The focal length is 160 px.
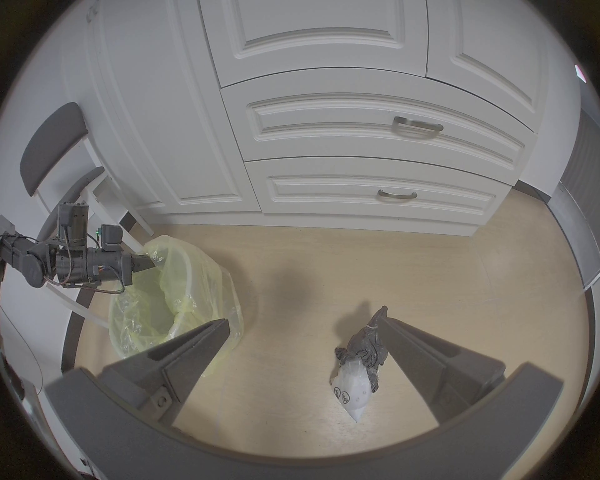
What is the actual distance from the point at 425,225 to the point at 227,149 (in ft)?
2.087

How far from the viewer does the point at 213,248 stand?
1.843ft

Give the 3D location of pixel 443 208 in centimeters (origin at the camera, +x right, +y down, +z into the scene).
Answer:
(43.0, -9.4, 38.1)

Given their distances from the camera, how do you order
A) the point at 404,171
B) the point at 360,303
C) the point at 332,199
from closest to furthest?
1. the point at 404,171
2. the point at 360,303
3. the point at 332,199

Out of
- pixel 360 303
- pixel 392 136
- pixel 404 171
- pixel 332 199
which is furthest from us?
pixel 332 199

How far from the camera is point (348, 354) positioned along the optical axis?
282 mm

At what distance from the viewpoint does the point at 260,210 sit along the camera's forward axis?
20.51 inches

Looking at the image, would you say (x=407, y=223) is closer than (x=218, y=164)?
No

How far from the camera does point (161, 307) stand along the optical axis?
270mm

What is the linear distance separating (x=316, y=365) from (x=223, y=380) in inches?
9.32

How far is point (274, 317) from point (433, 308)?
43.4 centimetres

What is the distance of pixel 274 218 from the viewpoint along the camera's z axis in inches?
21.77

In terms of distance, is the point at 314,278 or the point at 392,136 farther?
the point at 314,278

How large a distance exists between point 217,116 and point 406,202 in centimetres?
52.8

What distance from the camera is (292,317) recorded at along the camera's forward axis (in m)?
0.391

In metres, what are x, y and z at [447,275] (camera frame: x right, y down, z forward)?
(0.460, 0.109, 0.389)

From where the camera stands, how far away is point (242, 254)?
53.4cm

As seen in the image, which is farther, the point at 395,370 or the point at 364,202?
the point at 364,202

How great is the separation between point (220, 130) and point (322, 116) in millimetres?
237

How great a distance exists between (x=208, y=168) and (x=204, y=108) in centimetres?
17.0

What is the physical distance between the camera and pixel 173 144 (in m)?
0.342

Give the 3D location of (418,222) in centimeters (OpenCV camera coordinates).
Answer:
(38.8, -5.7, 45.5)

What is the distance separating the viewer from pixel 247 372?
0.311m
